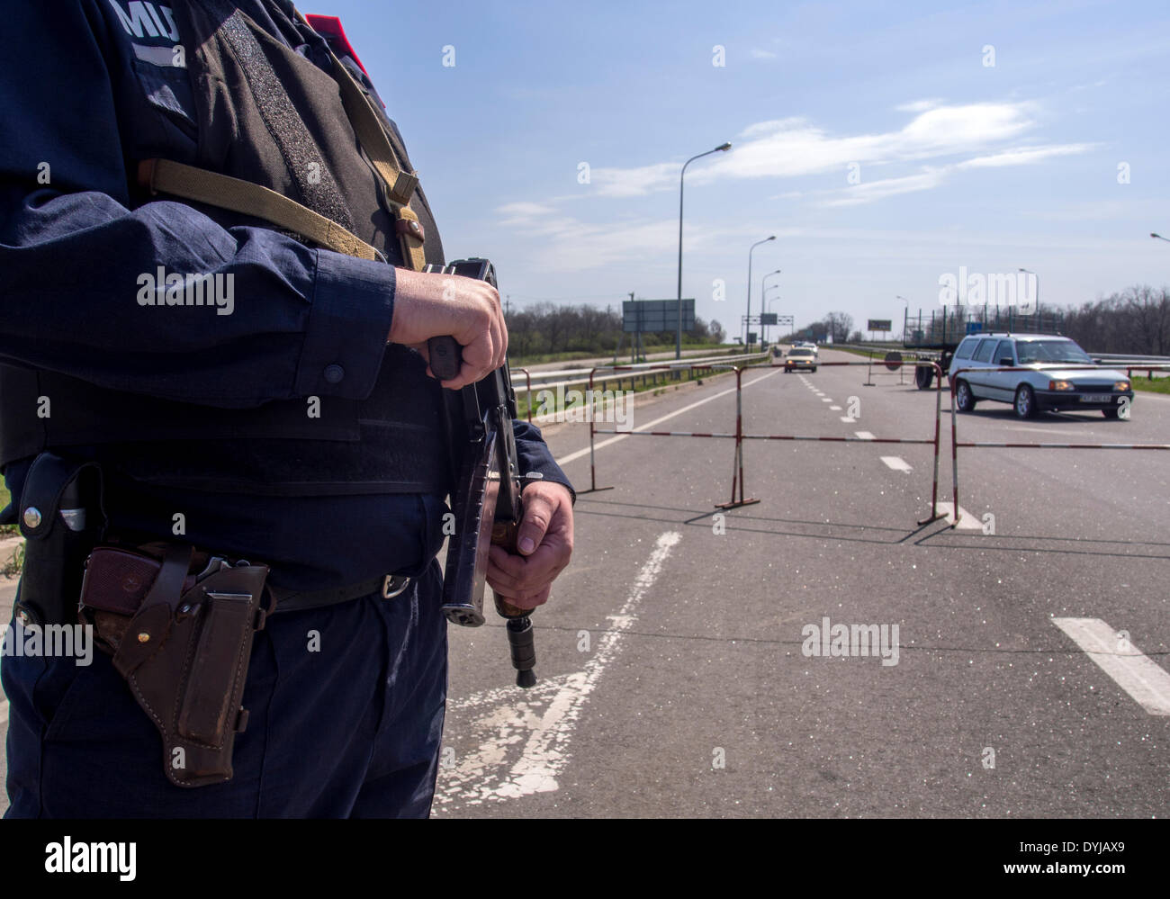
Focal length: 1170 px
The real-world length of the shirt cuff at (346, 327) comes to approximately 11.1 cm.
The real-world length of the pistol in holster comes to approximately 18.2 cm.
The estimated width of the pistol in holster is 12.8 cm.
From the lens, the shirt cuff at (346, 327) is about 92.3 cm away.
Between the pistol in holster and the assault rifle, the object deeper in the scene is the assault rifle.
